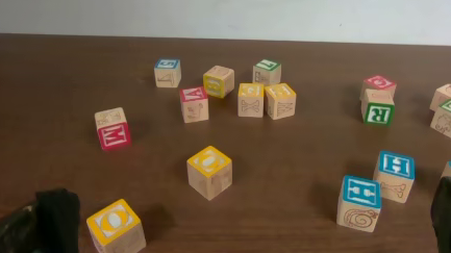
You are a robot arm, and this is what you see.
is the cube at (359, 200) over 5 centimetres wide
No
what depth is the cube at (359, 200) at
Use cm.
Around 27.0 centimetres
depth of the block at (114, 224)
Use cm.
Around 24.9 centimetres
